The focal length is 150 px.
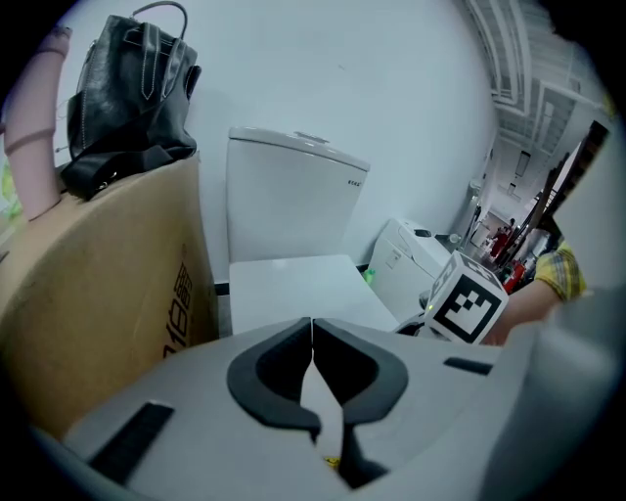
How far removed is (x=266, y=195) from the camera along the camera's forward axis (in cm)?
29.9

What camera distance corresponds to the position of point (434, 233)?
1505 millimetres

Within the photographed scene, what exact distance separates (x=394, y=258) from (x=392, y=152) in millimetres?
560

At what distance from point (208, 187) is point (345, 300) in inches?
20.58

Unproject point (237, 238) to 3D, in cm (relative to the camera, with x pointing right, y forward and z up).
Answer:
(-18.0, 33.1, 2.8)

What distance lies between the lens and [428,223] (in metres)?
1.258

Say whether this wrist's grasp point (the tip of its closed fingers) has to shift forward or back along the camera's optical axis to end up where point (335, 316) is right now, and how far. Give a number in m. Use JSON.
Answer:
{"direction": "forward", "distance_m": 0.193}

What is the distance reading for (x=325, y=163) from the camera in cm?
30.4

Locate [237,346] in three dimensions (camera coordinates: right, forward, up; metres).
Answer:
(-0.040, 0.065, -0.052)

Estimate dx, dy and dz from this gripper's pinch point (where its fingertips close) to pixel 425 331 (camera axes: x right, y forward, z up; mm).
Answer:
(128, 28, -44)

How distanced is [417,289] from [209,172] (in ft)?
3.292

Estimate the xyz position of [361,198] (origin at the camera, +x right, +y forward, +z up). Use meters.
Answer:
(0.242, 0.690, 0.257)

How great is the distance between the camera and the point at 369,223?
0.829 meters

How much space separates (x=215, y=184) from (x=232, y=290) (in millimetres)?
347

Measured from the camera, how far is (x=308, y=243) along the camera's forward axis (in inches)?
16.87

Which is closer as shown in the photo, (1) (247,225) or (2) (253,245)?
(1) (247,225)

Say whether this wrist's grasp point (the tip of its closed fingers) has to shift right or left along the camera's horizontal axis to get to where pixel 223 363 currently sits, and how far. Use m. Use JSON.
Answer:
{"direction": "left", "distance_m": 0.048}

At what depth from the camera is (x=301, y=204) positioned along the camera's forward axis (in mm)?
347

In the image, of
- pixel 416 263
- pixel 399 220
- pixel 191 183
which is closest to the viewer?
pixel 191 183

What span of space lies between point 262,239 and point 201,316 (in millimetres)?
274

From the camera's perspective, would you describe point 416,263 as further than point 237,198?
Yes

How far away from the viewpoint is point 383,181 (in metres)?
0.686

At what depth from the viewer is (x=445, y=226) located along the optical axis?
1.606 meters

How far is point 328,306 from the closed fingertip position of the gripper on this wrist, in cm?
22.0

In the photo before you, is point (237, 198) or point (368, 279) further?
point (368, 279)

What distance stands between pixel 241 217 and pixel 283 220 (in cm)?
9.9

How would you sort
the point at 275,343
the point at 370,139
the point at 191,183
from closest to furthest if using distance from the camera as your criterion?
the point at 275,343 < the point at 191,183 < the point at 370,139
